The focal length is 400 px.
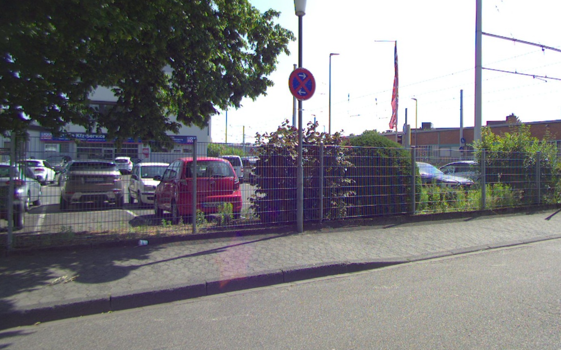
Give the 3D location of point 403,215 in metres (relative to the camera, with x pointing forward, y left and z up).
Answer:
(8.91, -2.76, -0.87)

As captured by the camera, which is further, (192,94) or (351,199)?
(351,199)

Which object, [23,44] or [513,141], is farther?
[513,141]

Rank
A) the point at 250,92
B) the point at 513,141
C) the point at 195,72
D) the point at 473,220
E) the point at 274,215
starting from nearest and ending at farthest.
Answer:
the point at 195,72 → the point at 250,92 → the point at 274,215 → the point at 473,220 → the point at 513,141

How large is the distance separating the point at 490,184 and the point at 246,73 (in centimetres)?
743

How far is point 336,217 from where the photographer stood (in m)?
8.11

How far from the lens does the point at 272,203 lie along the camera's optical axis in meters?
8.23

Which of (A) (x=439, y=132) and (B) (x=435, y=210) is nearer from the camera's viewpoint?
(B) (x=435, y=210)

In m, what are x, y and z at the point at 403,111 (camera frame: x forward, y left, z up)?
(22.58, -7.09, 3.50)

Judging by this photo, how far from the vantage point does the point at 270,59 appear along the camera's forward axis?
806 cm

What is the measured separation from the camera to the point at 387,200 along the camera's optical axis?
29.8 feet

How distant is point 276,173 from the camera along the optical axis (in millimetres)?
8342

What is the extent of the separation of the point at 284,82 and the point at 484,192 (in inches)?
269

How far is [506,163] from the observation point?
1189 cm

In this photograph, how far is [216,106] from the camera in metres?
7.27

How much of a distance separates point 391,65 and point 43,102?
703 inches

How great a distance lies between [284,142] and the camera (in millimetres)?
8745

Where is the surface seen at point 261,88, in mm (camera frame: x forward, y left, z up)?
(8511, 401, 1788)

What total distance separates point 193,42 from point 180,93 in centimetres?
140

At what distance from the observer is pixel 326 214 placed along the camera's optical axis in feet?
27.3

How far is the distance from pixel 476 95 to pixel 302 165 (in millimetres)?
12945

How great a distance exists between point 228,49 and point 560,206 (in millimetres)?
10351

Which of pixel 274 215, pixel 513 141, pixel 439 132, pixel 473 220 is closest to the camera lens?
pixel 274 215
